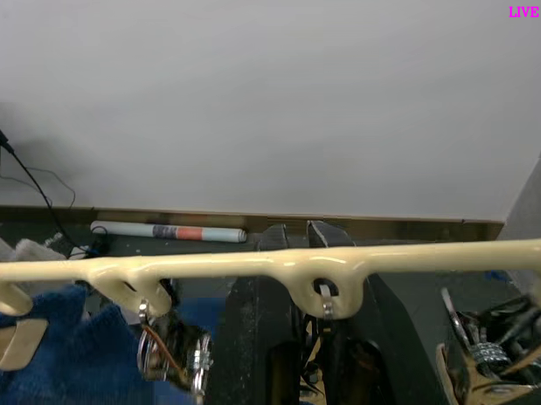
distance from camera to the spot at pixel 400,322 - 0.062 m
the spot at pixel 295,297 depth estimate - 0.064 m
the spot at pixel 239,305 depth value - 0.064 m
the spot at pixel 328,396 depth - 0.067 m
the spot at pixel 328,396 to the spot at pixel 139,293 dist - 0.043 m
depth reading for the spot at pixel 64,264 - 0.069 m
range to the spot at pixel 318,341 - 0.068 m
